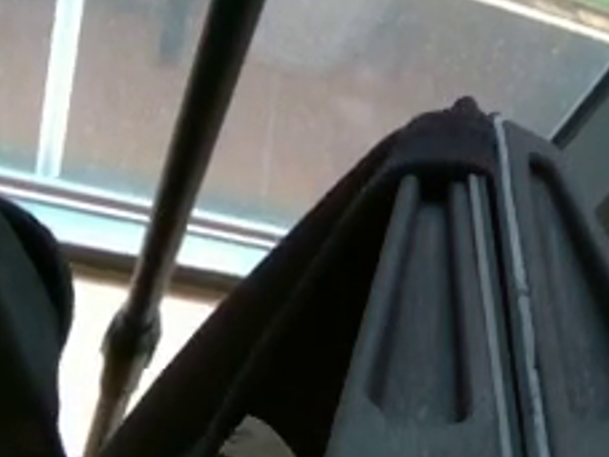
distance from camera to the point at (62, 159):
1.44 m
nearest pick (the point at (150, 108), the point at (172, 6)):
the point at (172, 6)
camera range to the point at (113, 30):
1.18 m
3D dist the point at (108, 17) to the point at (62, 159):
0.35 m
